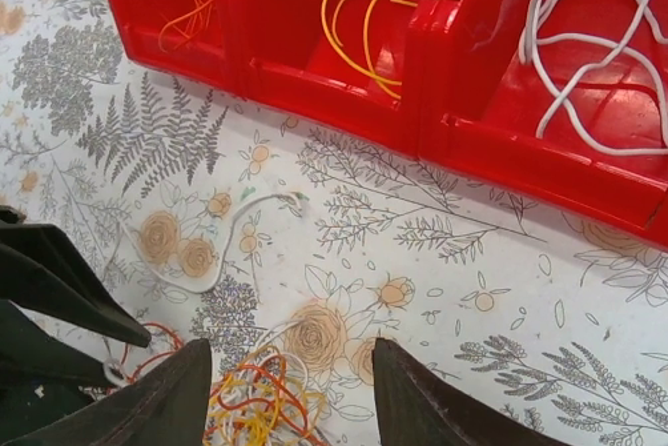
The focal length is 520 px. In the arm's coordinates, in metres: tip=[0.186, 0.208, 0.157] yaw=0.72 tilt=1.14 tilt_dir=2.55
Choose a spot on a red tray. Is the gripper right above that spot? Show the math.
Red tray: at (471, 105)
Spot straight below the gripper: (429, 370)
Offset right in the picture: about 0.036 m
Offset up in the picture: about 0.127 m
Picture right, in the arm's axes = (cos(yaw), sin(yaw)) = (cos(0.72), sin(0.72)) = (0.752, 0.659)
Picture up, in the arm's axes = (-sin(yaw), cos(yaw)) = (-0.659, 0.752)
Move = offset right * picture right + offset up * picture up = 0.036 * (0.752, 0.659) + 0.127 * (-0.659, 0.752) = (-0.057, 0.119) m
New position = tip + move = (0.186, 0.208) + (-0.057, 0.119) = (0.129, 0.327) m
Length of the move = sqrt((-0.057)^2 + 0.119^2) = 0.132 m
Lined up (within 0.02 m)? 0.132 >= 0.02, so no
